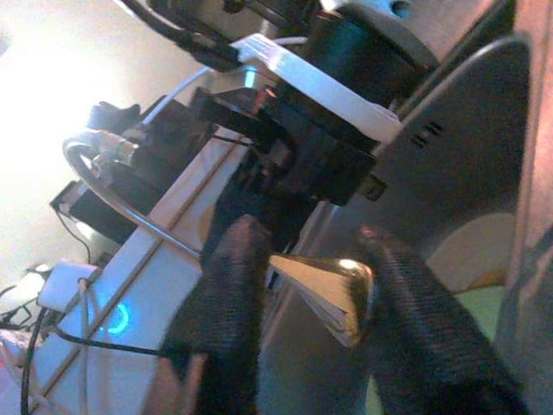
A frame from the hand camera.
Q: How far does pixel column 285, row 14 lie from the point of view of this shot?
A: 515 mm
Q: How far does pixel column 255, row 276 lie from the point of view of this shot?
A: 73 mm
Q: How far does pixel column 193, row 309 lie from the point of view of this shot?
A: 66 mm
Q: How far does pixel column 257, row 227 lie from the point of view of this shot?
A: 90 mm
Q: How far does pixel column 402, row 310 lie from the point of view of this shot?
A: 68 mm
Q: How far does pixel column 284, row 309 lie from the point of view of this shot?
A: 478 mm
